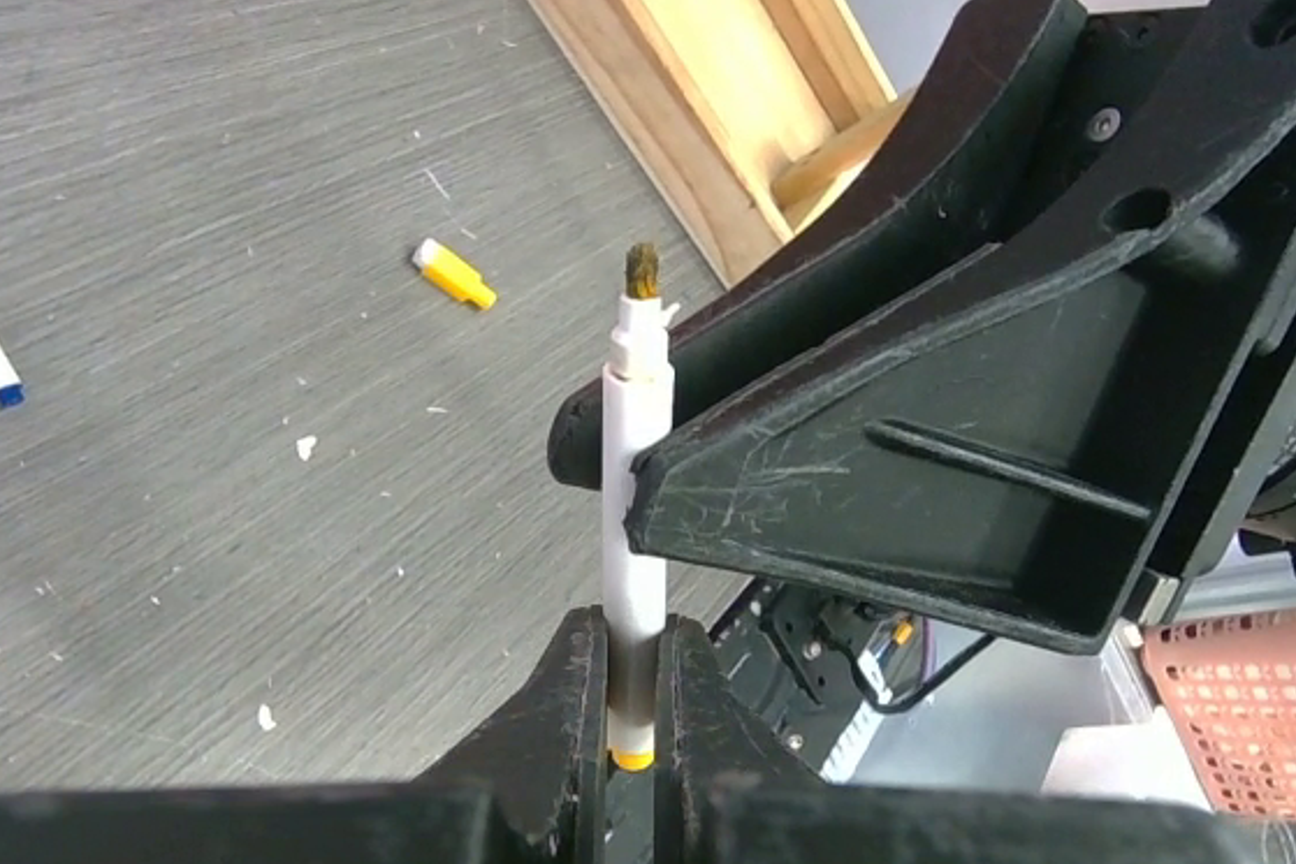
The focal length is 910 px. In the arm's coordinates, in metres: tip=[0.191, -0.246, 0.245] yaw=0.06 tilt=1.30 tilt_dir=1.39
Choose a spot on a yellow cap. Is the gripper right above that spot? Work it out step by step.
Yellow cap: pixel (434, 258)
Spot straight below the gripper: (624, 630)
Gap right in the picture ≈ 0.064 m (measured in the arm's xy plane; from this camera angle, the point appears left of the landing spot)
Gap up in the picture ≈ 0.215 m
Picture right, in the arm's axes = (cos(yaw), sin(yaw)) = (cos(0.06), sin(0.06)) = (0.998, 0.060)
Picture up, in the arm's axes = (-sin(yaw), cos(yaw)) = (-0.060, 0.998)
Move = gap right × picture right + gap up × picture up = 0.064 × (0.998, 0.060) + 0.215 × (-0.060, 0.998) = (0.051, 0.218) m
New position = tip + move = (0.191, -0.246) + (0.051, 0.218) = (0.242, -0.028) m
Distance to move = √(0.051² + 0.218²) = 0.224 m
Lined up (within 0.02 m)? 0.224 ≥ 0.02, so no
